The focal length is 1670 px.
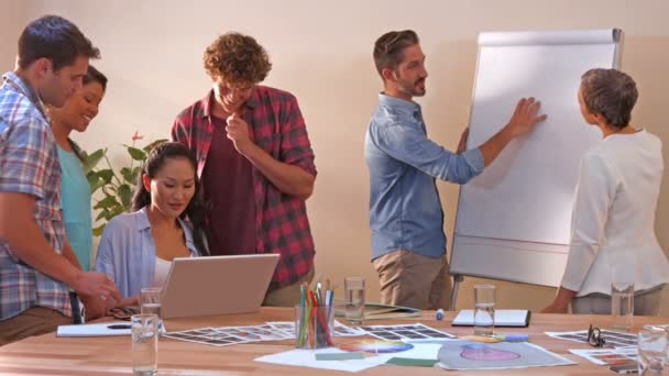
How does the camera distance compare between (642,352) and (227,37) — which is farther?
(227,37)

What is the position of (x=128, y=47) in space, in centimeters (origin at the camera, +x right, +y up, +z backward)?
(-109, 74, -887)

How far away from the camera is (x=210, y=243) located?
663 cm

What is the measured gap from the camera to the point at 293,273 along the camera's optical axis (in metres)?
6.59

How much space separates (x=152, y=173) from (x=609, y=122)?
1679mm

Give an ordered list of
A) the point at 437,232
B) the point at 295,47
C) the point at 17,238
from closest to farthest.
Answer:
1. the point at 17,238
2. the point at 437,232
3. the point at 295,47

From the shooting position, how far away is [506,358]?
3.96 meters

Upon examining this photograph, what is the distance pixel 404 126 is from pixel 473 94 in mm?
638

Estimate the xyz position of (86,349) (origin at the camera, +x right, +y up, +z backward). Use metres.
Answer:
(-0.63, -0.41, -4.24)

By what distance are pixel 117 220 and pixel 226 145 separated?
93 cm

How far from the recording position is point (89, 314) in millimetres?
5298

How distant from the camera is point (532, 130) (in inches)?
284

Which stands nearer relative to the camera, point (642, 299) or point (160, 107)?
point (642, 299)

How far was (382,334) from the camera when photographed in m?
4.58

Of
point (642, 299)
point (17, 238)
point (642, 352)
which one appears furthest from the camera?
point (642, 299)

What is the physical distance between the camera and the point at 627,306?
15.2 feet

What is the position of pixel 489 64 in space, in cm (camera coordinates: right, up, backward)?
(69, 55, -748)

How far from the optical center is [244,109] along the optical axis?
6.60 m

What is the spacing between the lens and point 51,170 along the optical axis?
15.5 ft

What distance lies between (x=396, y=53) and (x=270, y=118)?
83 centimetres

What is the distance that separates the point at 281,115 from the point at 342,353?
2.64 m

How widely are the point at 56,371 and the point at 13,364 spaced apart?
0.15m

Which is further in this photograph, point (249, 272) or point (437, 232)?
point (437, 232)
